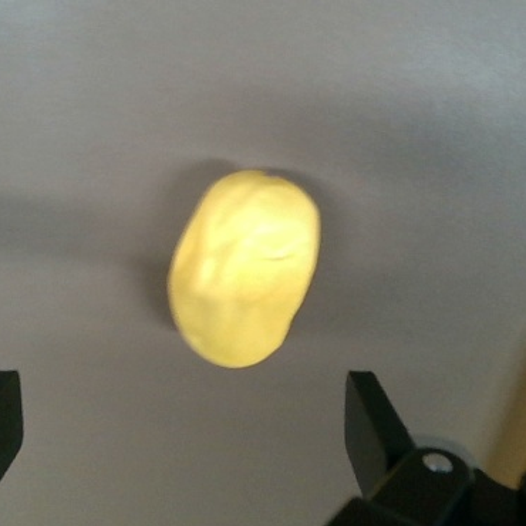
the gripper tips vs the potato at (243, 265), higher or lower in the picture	lower
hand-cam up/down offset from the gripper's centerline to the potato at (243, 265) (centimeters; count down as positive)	-2.9
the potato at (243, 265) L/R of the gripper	right
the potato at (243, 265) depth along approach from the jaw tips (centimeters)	6.7
